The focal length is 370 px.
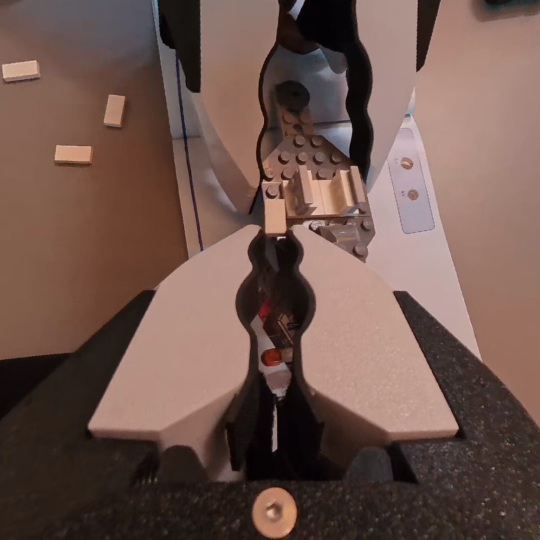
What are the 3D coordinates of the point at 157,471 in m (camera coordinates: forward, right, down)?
(0.063, -0.018, 0.032)

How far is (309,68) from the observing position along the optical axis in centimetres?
19.4

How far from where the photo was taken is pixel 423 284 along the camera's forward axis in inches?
7.03

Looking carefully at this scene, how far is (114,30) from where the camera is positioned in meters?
0.194

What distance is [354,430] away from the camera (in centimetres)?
6.7

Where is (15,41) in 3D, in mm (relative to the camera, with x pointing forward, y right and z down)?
(190, -128, -117)

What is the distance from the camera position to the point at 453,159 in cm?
19.1

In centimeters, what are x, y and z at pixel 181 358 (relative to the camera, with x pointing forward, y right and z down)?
(7.8, -1.8, 1.8)

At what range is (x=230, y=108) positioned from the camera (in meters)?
0.130

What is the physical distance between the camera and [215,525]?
0.050 metres

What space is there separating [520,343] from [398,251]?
7.2cm

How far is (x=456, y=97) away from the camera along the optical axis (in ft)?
0.649

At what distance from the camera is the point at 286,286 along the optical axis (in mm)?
154
